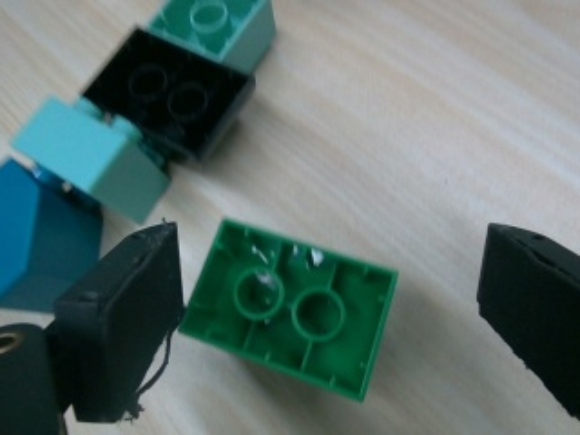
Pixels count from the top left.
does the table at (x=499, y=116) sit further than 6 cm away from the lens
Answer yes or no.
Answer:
Yes.
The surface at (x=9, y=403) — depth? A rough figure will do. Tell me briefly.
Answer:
5 cm, roughly.
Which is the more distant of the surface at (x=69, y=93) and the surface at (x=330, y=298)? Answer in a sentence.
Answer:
The surface at (x=69, y=93) is further.
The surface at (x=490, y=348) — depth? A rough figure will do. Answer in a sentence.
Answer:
It's roughly 11 cm from the lens.
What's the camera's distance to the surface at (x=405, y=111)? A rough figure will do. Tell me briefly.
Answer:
14 cm or so.
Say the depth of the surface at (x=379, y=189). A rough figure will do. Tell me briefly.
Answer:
13 cm from the camera.
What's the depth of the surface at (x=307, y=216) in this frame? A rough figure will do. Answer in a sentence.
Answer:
I'd estimate 13 cm.
